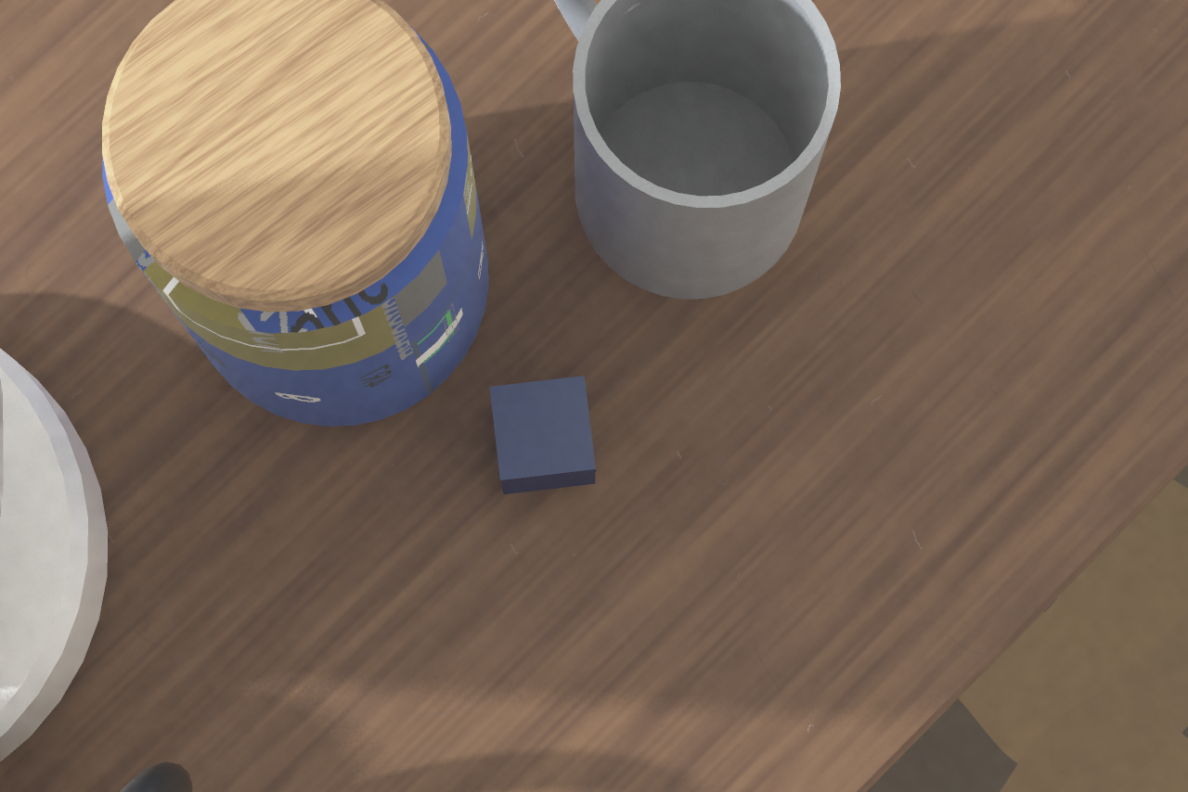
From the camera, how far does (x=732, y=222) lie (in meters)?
0.610

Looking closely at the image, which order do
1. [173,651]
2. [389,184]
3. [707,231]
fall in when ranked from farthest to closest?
[173,651], [707,231], [389,184]

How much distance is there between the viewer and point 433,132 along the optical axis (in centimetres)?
54.6

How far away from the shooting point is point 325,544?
67.7 cm

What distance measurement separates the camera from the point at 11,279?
69.1cm

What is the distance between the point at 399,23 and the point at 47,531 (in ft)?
0.594

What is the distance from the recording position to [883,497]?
0.680m

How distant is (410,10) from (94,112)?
9.6cm

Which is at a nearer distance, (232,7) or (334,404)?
(232,7)

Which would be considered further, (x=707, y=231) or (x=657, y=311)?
(x=657, y=311)

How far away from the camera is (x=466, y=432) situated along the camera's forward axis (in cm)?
68.3

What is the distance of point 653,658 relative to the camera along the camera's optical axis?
2.202 feet

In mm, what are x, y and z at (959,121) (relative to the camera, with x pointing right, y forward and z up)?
(105, 700, 79)

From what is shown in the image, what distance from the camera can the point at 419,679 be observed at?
67.0 centimetres

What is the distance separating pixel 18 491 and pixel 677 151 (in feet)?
0.677

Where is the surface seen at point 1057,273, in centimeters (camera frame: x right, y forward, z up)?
(13.2, 69.2, 3.5)

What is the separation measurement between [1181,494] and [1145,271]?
0.746m
